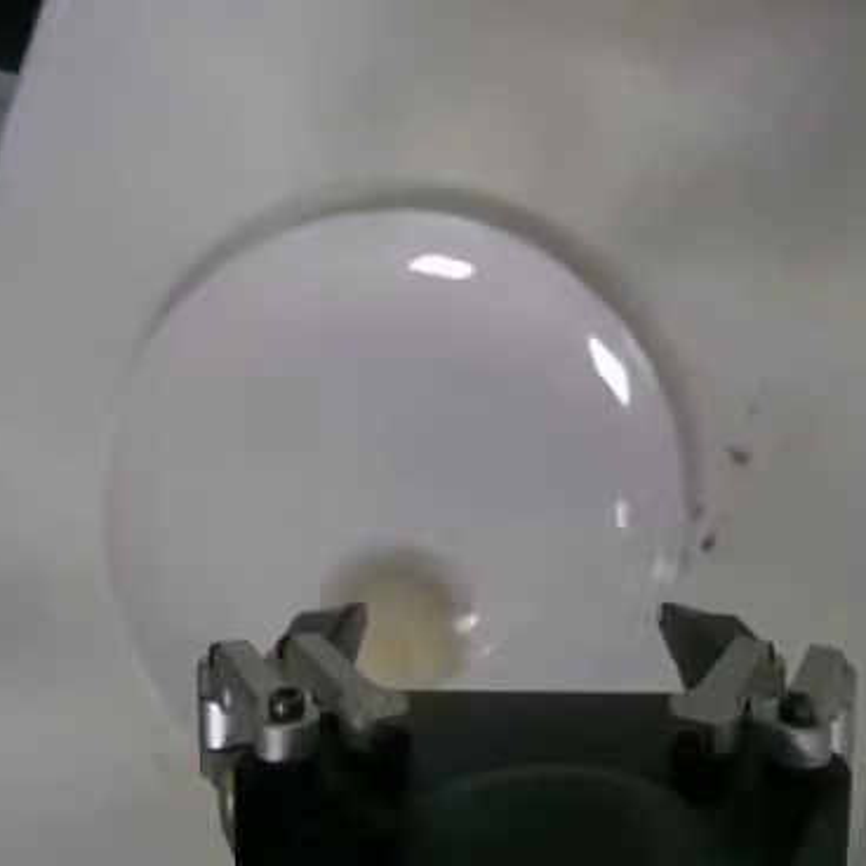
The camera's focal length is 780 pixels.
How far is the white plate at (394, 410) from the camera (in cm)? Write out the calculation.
Physical size: about 29.8 cm
Edges: (112, 474), (676, 440)
Size in the image = sqrt((676 - 112)^2 + (474 - 440)^2) = 565 px
Distance from the camera = focal length * physical size / size in the image = 780 * 29.8 / 565 = 41.1 cm
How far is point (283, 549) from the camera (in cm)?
42.4
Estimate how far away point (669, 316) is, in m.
0.456
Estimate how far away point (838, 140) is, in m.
0.467
